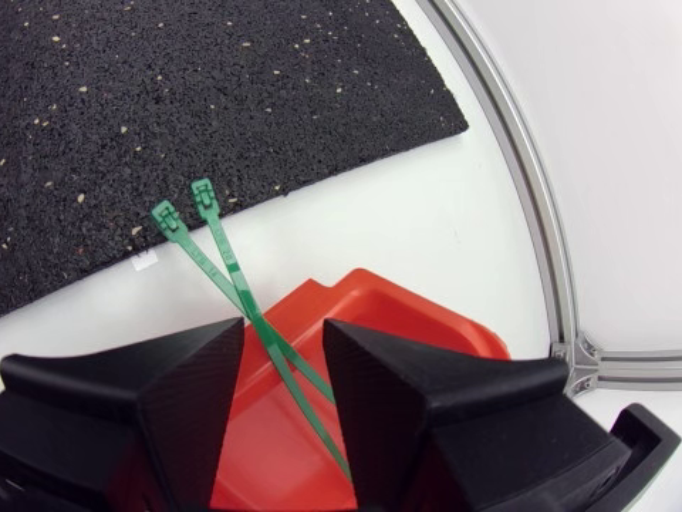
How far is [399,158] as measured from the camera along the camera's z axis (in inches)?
10.15

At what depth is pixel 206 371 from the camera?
0.217 feet

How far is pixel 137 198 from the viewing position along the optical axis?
0.477 ft

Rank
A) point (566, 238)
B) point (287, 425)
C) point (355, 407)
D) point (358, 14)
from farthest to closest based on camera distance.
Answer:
point (566, 238) > point (358, 14) > point (287, 425) > point (355, 407)

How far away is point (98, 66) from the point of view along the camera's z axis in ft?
0.434

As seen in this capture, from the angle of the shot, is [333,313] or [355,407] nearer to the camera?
[355,407]

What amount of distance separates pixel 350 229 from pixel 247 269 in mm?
78

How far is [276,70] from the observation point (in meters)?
0.195

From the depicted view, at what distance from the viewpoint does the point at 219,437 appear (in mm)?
81

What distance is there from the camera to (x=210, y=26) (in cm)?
17.2

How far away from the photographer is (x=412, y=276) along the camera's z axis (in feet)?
0.827

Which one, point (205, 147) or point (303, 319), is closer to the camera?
point (303, 319)

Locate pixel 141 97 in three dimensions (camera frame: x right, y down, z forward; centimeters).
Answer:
(-11.5, -9.5, 14.8)

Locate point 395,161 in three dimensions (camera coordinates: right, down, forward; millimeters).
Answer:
(46, -76, 255)

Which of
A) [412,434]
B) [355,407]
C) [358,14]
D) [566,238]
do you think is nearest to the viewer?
[412,434]

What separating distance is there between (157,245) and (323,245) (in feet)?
0.346

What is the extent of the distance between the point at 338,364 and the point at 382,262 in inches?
6.03

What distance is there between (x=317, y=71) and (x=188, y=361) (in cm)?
22.2

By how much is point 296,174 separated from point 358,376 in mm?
147

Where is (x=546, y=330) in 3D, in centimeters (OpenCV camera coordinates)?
(29.6, 10.7, 38.5)

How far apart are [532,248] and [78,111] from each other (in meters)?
0.475

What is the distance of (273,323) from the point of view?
133 millimetres

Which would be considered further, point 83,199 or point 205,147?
point 205,147
